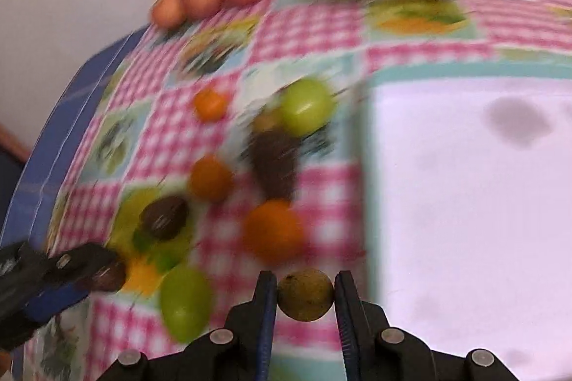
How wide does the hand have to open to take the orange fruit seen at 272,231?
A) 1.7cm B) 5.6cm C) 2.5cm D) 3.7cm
D
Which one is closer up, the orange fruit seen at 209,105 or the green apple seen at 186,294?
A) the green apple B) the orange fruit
A
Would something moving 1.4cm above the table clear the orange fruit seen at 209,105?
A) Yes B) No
B
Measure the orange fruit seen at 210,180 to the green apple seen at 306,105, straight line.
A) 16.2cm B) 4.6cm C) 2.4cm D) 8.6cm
D
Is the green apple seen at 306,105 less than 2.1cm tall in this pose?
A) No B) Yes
A
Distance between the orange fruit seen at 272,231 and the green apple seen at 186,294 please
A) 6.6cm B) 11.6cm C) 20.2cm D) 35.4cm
A
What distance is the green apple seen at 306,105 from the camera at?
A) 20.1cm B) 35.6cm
A
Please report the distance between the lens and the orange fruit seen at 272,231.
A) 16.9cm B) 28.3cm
A
